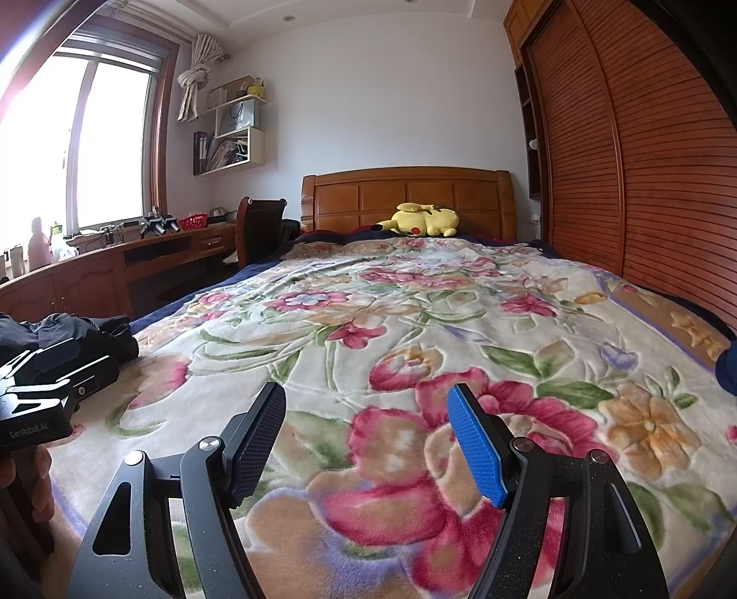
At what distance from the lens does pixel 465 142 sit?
177.6 cm

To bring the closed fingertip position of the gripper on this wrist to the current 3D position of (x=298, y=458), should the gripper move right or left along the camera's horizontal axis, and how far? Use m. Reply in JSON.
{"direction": "left", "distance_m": 0.065}

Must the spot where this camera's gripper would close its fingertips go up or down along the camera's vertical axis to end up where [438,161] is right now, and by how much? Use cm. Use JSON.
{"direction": "up", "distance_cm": 115.5}

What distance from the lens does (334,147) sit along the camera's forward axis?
191.1cm

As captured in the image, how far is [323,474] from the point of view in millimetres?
222

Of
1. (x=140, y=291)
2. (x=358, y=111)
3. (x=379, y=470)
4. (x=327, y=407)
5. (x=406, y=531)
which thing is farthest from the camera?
(x=358, y=111)

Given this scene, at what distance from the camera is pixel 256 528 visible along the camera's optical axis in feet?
0.536

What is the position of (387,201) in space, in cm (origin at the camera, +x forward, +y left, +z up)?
(186.6, -14.7, 77.5)

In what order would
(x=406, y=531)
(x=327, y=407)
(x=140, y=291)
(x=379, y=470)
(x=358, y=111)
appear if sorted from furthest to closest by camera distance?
(x=358, y=111) > (x=140, y=291) > (x=327, y=407) > (x=379, y=470) > (x=406, y=531)

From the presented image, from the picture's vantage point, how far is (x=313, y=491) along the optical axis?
203mm

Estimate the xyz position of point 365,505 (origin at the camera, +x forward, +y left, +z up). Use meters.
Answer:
(0.189, 0.000, -0.153)

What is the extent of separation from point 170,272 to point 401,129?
192.2 cm

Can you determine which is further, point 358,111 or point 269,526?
point 358,111

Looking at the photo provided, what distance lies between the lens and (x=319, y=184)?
6.214ft

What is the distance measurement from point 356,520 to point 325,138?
2.324 meters

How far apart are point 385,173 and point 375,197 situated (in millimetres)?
201

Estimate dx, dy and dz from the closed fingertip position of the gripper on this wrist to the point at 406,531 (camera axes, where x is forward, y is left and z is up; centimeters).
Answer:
(3.3, -2.8, -12.5)

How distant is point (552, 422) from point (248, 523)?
311mm

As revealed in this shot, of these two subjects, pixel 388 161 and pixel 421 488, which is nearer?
pixel 421 488

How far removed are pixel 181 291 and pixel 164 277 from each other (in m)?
0.183

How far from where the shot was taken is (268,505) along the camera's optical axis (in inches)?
7.33

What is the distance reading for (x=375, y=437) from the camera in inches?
10.50

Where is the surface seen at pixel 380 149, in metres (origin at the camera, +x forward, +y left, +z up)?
(1.867, -0.110, 1.219)

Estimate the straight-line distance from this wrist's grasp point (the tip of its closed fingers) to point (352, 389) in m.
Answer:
0.229

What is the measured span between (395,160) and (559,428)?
2.058 m

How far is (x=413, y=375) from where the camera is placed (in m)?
0.371

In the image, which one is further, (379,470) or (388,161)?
(388,161)
